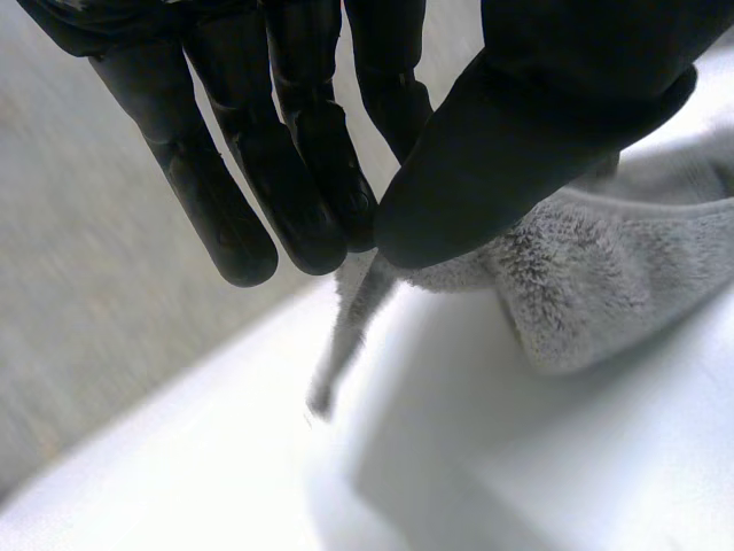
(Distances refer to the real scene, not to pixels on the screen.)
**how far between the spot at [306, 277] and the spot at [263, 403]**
It's about 0.304 m.

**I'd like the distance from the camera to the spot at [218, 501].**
0.332 m from the camera.

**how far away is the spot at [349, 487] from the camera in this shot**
Looks like 0.276 m.

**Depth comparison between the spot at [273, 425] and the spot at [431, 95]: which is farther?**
The spot at [431, 95] is further.

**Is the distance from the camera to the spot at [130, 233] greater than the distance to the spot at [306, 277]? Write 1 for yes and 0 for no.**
0

